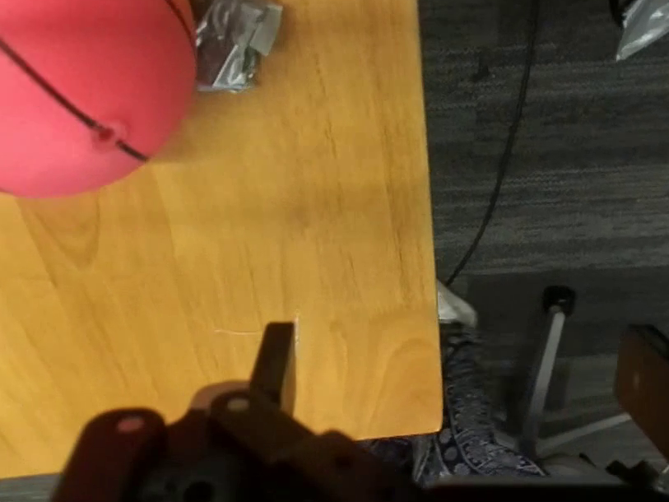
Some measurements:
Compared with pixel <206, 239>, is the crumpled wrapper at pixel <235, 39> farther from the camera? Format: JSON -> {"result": false}
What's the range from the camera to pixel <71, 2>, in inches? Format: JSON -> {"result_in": 7.4}
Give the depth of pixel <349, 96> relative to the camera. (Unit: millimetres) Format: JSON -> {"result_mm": 300}
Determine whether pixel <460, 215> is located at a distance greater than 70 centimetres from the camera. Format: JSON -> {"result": true}
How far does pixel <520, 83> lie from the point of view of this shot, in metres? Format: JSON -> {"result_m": 1.208}
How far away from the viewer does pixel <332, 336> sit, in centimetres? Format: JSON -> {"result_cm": 36.9}
